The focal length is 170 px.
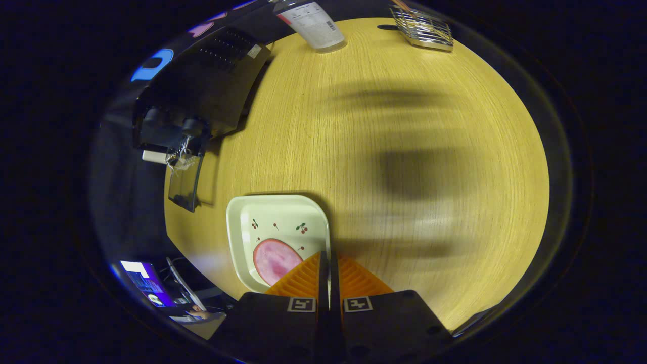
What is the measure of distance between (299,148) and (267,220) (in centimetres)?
10.5

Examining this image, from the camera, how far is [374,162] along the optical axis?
142 mm

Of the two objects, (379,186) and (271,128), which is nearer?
(379,186)

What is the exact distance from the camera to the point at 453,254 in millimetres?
103

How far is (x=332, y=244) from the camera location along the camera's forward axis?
0.158 m

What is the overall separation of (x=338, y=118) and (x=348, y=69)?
0.093m

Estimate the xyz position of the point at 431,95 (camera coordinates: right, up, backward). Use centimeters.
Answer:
(10.4, 10.7, -11.5)

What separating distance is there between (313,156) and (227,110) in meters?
0.162

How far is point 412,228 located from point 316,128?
0.493ft

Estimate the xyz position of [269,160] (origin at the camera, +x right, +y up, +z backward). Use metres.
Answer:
(-0.074, 0.041, -0.199)

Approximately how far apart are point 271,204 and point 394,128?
0.526 ft

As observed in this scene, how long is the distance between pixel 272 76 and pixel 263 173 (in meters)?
0.217

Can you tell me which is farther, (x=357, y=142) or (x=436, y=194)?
(x=357, y=142)

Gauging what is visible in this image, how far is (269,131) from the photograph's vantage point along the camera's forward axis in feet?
0.668

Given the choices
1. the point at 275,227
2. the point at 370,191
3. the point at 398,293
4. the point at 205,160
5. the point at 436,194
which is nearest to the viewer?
the point at 398,293

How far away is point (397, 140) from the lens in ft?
0.436

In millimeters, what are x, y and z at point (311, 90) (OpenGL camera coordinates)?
(-21, 147, -179)

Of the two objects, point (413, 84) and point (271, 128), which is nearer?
point (413, 84)

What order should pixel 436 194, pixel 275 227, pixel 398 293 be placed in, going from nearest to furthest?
pixel 398 293
pixel 436 194
pixel 275 227

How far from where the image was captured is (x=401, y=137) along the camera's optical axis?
0.131 m

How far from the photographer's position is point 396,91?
13.1cm

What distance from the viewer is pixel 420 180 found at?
0.124 metres

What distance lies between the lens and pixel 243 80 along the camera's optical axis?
0.615 ft
